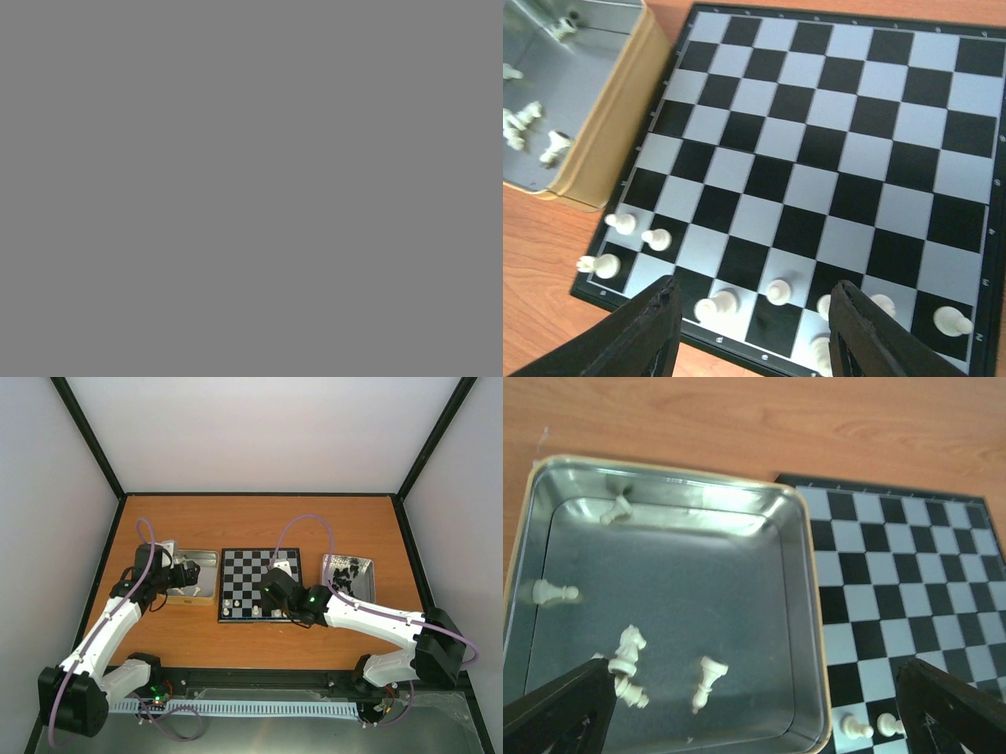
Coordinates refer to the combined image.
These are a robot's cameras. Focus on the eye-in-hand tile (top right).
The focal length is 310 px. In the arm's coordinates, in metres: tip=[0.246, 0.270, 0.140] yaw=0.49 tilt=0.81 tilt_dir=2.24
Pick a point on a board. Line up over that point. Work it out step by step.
Board: at (818, 157)
Where the gripper would land: (792, 288)
Gap right in the image ≈ 0.023 m
Gap up in the image ≈ 0.091 m
Image right, in the arm's axes = (cos(yaw), sin(yaw)) = (cos(0.49), sin(0.49)) = (0.882, 0.471)
Image up, in the arm's axes = (-sin(yaw), cos(yaw)) = (-0.471, 0.882)
Move = gap right · image right + gap up · image up = 0.023 · (0.882, 0.471) + 0.091 · (-0.471, 0.882) = (-0.023, 0.091) m
Target = tip + move = (0.246, 0.270) + (-0.023, 0.091) = (0.223, 0.361) m
Length of the move = √((-0.023)² + 0.091²) = 0.094 m
Lined up before moving (within 0.02 m)? 0.094 ≥ 0.02, so no
